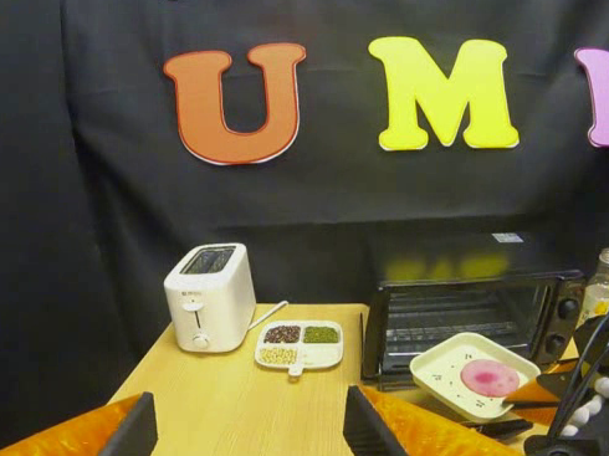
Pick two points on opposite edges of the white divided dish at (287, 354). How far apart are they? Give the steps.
Physical size ≈ 14.9 cm
Edges: (254, 350), (342, 350)
Apparent size = 342 − 254 = 88 px
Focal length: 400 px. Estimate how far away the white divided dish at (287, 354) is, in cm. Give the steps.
Distance = focal length × physical size ÷ apparent size = 400 × 14.9 ÷ 88 = 67.7 cm
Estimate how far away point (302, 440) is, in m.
0.45
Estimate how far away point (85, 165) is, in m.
0.84
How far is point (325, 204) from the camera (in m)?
0.84
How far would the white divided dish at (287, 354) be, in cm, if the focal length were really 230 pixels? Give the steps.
Distance = focal length × physical size ÷ apparent size = 230 × 14.9 ÷ 88 = 38.9 cm
